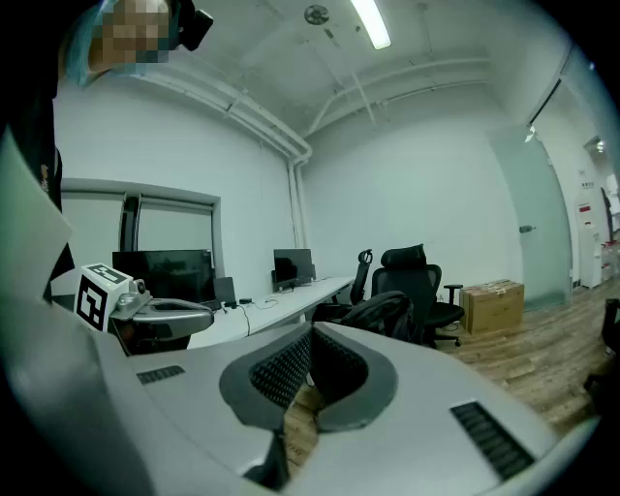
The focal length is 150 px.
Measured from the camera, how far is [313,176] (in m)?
2.389

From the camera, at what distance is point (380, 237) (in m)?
1.890

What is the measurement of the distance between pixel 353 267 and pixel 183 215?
214.6 cm

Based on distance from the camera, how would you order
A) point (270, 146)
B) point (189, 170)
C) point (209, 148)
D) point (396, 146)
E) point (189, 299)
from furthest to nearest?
point (270, 146) → point (396, 146) → point (209, 148) → point (189, 170) → point (189, 299)

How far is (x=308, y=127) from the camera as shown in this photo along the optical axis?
1978mm

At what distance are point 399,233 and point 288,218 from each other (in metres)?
1.577

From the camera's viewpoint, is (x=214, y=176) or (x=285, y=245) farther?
(x=285, y=245)

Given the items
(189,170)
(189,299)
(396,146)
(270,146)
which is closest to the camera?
(189,299)

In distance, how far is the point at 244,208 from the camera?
1.539m

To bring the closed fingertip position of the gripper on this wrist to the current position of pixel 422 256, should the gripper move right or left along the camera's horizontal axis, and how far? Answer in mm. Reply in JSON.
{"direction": "right", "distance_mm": 706}

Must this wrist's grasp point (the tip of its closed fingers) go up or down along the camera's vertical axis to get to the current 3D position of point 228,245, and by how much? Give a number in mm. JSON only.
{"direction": "up", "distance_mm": 97}

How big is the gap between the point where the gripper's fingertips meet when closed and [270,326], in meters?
0.817

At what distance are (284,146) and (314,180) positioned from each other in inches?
29.52

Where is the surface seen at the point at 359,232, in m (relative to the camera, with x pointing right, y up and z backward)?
(0.671, 0.243, -2.020)

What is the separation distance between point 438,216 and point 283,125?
236.3cm

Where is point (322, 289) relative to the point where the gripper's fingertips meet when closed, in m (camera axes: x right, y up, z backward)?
(0.106, -0.358, -1.398)

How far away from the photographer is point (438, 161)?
1439mm

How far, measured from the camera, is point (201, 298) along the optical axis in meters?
0.846

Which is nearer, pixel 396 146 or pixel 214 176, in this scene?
pixel 214 176

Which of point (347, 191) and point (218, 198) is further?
point (347, 191)

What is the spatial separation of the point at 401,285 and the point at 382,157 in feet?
6.280

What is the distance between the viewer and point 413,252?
911mm

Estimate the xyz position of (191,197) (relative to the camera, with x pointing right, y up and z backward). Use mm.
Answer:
(-1162, 508, -1123)

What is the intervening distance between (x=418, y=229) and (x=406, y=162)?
0.968m

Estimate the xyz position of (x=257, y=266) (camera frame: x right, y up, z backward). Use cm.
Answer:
(-61.9, -18.8, -157.2)

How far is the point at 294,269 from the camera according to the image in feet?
5.624

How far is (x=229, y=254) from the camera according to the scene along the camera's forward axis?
1.317 m
